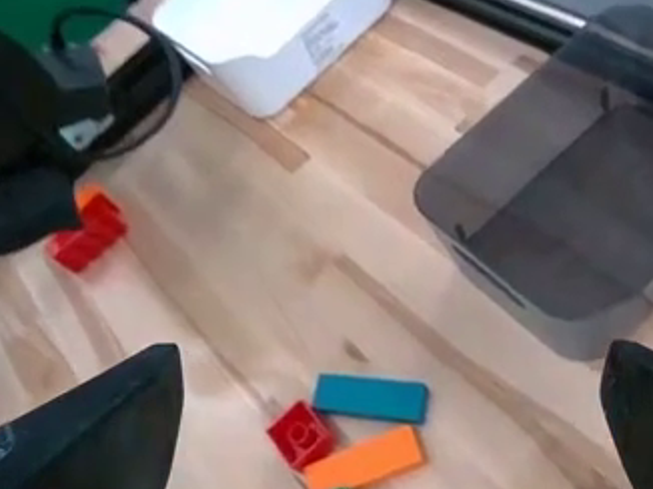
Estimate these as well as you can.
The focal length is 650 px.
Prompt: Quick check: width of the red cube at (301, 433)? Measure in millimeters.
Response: Somewhere near 33mm.

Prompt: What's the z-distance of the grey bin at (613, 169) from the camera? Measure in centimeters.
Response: Roughly 44.6cm from the viewpoint.

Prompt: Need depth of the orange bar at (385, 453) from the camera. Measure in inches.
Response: Its depth is about 15.4in.

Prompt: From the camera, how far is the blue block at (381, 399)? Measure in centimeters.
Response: 41.0cm or so.

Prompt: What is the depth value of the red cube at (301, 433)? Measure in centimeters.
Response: I'd estimate 41.6cm.

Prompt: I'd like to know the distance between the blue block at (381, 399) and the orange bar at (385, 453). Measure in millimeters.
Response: Looks like 34mm.

